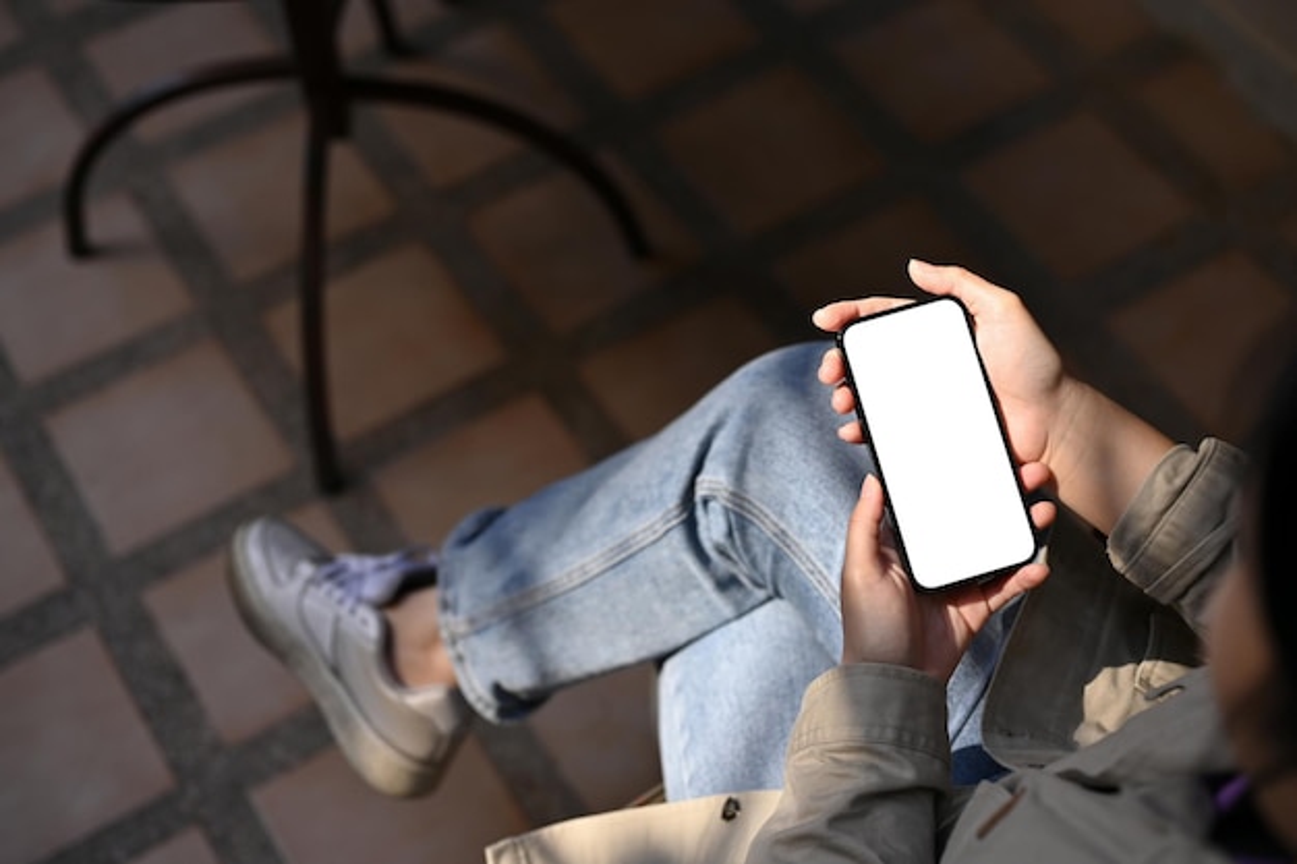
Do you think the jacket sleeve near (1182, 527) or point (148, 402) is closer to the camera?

jacket sleeve near (1182, 527)

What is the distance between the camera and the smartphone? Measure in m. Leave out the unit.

1.38

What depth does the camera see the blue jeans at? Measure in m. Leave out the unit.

1.46

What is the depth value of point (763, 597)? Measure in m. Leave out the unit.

1.47

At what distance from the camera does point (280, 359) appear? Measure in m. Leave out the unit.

1.96

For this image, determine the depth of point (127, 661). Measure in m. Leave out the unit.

1.81

